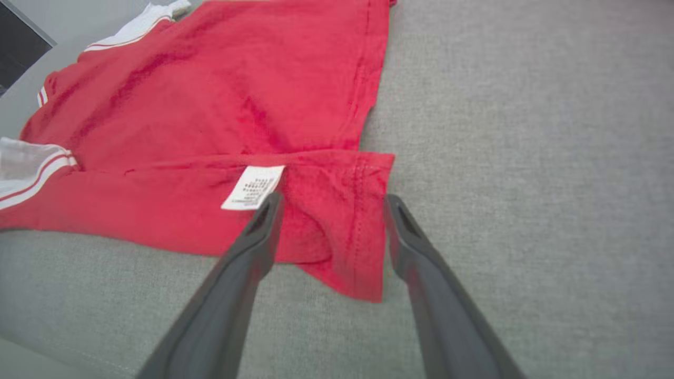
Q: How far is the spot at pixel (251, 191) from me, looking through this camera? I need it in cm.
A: Approximately 14 centimetres.
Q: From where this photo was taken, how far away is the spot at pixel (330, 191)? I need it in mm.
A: Approximately 141 millimetres.
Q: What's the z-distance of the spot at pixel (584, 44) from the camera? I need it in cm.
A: Approximately 16 centimetres.
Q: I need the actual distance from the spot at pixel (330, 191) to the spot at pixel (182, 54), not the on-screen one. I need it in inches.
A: Approximately 9 inches.
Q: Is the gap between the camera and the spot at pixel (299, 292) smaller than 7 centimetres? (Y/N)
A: N.
